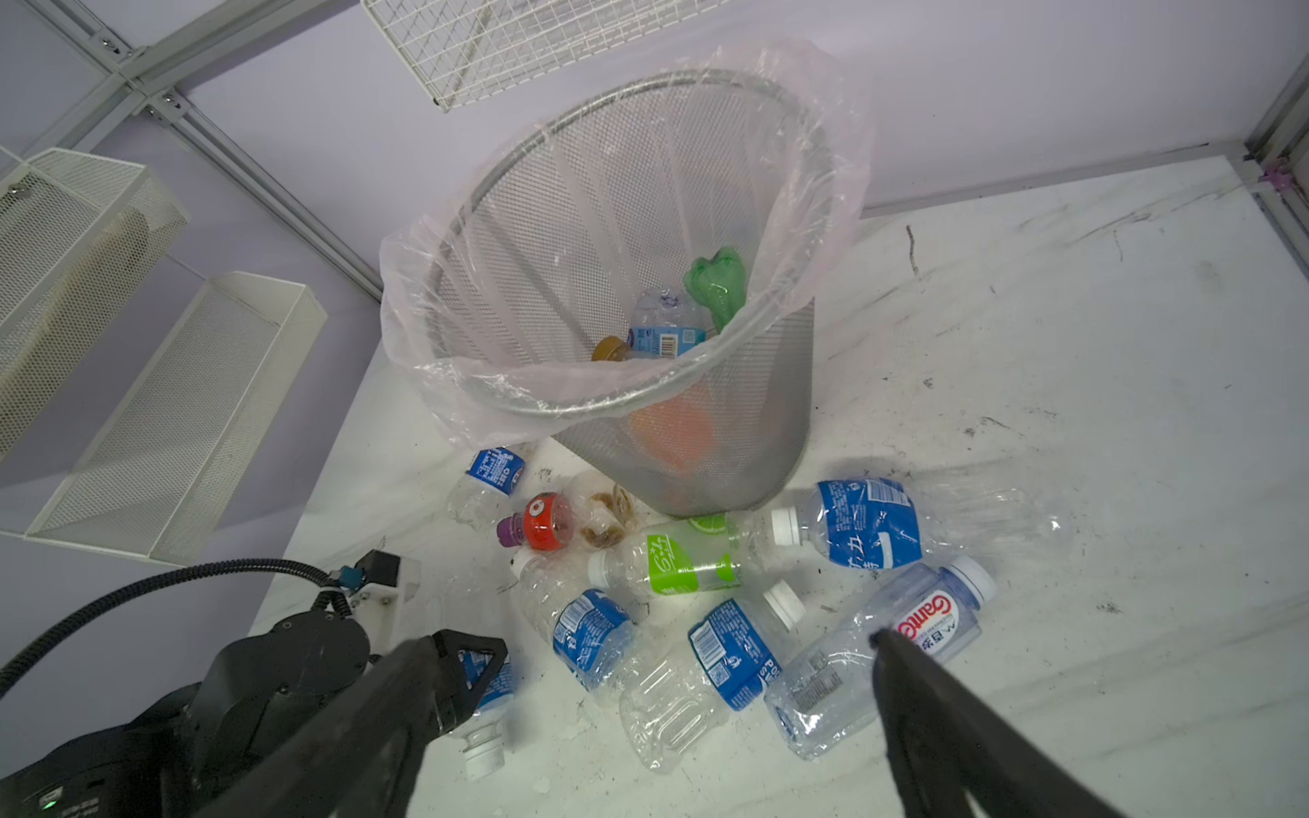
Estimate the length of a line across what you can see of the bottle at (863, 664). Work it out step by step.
Real span ≈ 18.4 cm
Edges: (781, 731), (982, 568)
Span in the image = √((982 − 781)² + (731 − 568)²) = 259 px
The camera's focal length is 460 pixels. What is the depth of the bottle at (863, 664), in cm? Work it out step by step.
Depth = focal length × real span / span in the image = 460 × 18.4 / 259 = 32.7 cm
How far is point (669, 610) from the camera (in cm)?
43.8
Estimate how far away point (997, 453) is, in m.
0.40
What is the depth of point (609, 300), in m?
0.47
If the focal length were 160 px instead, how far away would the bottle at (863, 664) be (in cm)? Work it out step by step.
Depth = focal length × real span / span in the image = 160 × 18.4 / 259 = 11.4 cm
